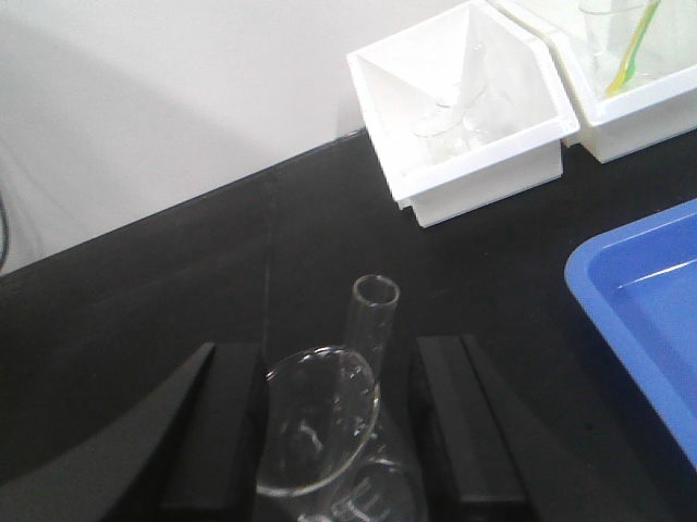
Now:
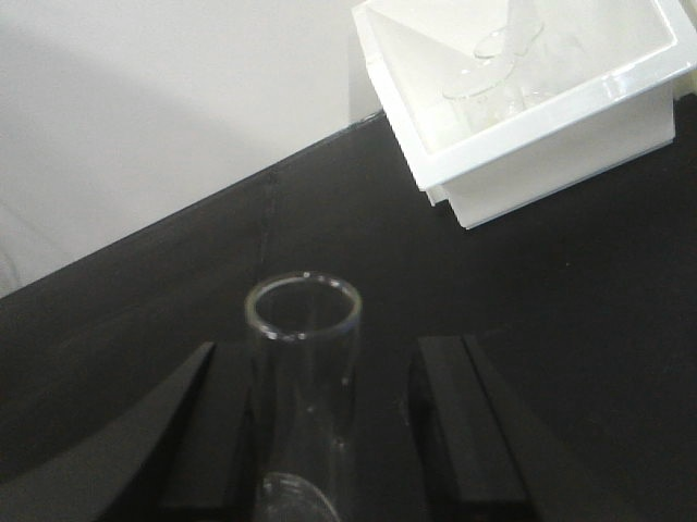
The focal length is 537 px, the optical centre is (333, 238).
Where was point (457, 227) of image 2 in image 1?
[417, 226]
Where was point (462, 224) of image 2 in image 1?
[420, 224]
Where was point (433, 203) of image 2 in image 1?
[401, 208]
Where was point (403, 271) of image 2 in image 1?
[379, 255]
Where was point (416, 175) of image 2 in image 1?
[392, 189]
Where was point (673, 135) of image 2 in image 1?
[561, 171]
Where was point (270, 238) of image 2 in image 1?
[274, 226]
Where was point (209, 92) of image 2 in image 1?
[224, 105]
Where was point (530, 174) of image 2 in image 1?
[469, 193]
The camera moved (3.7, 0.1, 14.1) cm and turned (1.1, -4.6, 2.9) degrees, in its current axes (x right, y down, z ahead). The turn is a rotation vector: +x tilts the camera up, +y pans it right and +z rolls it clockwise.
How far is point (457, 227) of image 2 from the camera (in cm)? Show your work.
Same point in image 1: (417, 226)
Lens distortion: small
With the camera's turn undone = (417, 226) rotated by (-1.1, 4.6, -2.9) degrees = (461, 231)
Parallax in x = 461 - 457 = 4 px, too small to triangulate
Estimated depth ≈ 35.7 cm
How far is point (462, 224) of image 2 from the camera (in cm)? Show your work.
Same point in image 1: (420, 224)
Lens distortion: small
With the camera's turn undone = (420, 224) rotated by (-1.1, 4.6, -2.9) degrees = (464, 229)
Parallax in y = 229 - 224 = 5 px, too small to triangulate
Estimated depth ≈ 34.7 cm
